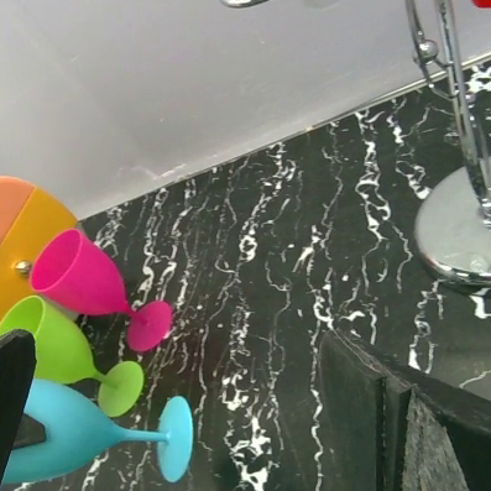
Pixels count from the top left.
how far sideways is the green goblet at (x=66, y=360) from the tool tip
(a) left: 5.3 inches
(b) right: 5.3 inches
(a) left: 5.3 inches
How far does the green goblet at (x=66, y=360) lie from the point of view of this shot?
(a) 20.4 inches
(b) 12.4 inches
(a) 20.4 inches
